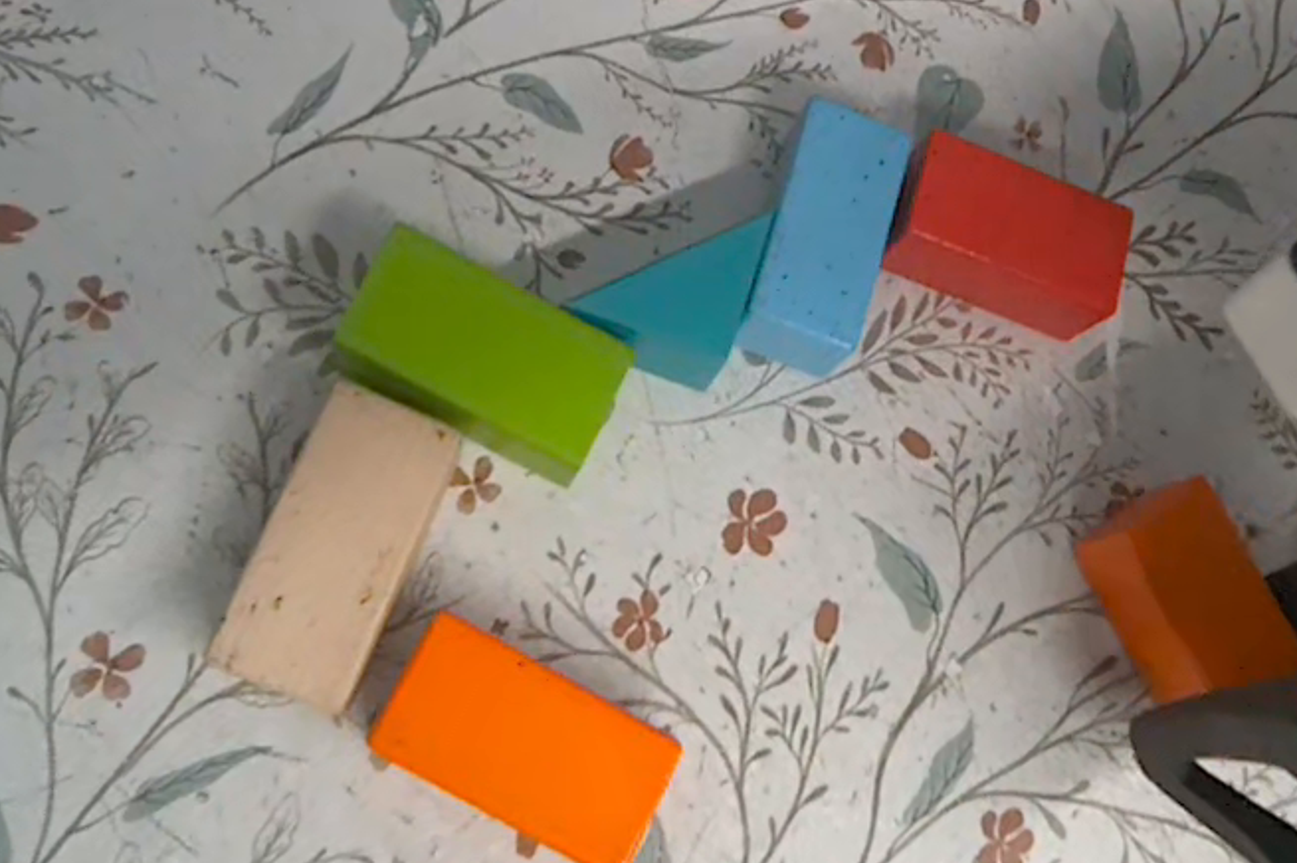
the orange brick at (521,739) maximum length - 5.8 centimeters
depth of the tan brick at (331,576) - 27.2 centimeters
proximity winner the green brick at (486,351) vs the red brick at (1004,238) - the green brick
